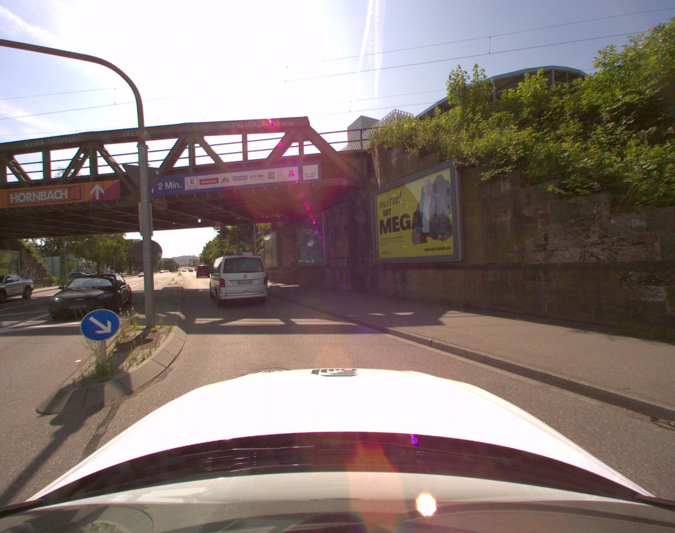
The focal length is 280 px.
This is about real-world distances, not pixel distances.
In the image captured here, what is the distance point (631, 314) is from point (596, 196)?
2.20 meters

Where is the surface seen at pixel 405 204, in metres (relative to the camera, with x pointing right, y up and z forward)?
(2.28, 2.10, 9.50)

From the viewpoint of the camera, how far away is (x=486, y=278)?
7.36 meters

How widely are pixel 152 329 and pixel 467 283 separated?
7838 mm

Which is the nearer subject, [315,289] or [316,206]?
[315,289]

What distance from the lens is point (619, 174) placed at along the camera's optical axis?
5445mm

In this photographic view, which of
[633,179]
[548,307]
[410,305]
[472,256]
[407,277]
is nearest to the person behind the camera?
[633,179]

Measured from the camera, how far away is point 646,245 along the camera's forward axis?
4.93 meters

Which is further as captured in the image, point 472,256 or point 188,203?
point 188,203

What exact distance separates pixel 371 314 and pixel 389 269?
3.48 metres

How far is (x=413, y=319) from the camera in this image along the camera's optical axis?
667 centimetres

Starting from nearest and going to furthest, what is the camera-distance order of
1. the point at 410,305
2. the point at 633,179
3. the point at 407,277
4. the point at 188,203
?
the point at 633,179 < the point at 410,305 < the point at 407,277 < the point at 188,203

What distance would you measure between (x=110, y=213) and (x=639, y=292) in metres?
25.4

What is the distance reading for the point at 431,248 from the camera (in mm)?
8695

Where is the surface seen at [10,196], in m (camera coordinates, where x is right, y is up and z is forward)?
(-17.80, 3.76, 14.63)

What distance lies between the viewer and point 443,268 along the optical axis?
28.1ft

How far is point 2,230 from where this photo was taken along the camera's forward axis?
71.4 feet

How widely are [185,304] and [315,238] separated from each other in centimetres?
742

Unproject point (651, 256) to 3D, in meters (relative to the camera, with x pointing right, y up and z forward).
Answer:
(5.32, 0.17, 4.89)

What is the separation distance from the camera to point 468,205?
25.5ft

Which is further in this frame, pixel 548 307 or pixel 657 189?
pixel 548 307

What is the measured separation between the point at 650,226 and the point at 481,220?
3.06 metres

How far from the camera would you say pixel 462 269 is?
791 cm
